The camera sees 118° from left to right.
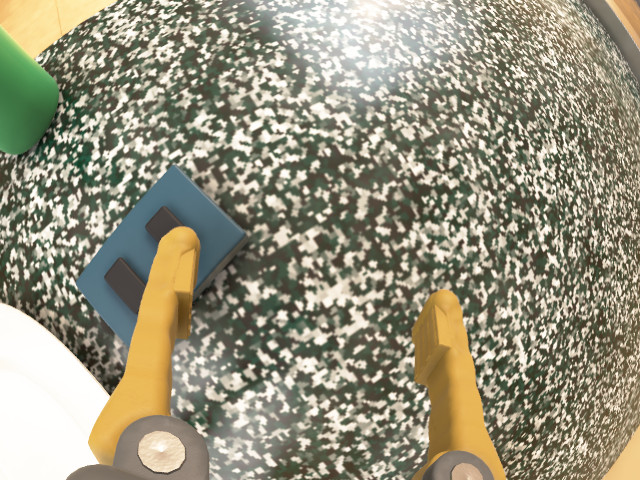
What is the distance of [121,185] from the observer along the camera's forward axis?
0.167m

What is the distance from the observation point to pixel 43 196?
0.157m

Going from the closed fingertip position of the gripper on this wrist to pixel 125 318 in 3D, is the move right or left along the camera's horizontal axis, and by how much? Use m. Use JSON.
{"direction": "left", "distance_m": 0.099}

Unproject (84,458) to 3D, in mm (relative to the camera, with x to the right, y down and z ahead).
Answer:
(-169, 157, 138)

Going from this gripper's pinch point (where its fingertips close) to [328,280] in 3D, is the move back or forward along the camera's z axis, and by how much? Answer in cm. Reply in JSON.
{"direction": "forward", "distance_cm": 4.6}

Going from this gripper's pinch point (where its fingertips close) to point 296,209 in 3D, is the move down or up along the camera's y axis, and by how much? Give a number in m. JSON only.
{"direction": "up", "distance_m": 0.039}

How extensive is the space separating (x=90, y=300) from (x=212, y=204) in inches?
3.46

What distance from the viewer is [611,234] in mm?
226

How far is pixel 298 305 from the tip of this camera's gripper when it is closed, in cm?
4.7

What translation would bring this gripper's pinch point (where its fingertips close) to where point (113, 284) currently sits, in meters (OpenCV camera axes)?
(-0.103, 0.002, 0.000)

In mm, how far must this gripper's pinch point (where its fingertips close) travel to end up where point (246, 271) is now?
56

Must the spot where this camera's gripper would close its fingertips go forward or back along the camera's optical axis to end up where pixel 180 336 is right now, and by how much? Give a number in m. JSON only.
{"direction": "back", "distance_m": 0.038}

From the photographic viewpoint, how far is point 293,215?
18.1 centimetres

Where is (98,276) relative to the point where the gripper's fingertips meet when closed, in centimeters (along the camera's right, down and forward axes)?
(-11.6, -0.1, 0.3)

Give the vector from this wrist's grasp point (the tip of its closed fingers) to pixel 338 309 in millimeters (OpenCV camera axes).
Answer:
(13, 20, 45)

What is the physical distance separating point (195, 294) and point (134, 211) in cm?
5.5

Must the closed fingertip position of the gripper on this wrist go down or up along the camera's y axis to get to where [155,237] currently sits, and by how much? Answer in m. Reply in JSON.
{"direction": "up", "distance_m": 0.022}

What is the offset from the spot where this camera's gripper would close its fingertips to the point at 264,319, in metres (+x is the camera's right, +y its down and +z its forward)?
(-0.029, 0.025, 0.039)

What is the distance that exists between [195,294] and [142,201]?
5.7cm

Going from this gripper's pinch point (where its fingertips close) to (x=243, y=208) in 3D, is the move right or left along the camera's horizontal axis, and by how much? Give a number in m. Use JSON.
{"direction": "left", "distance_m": 0.042}
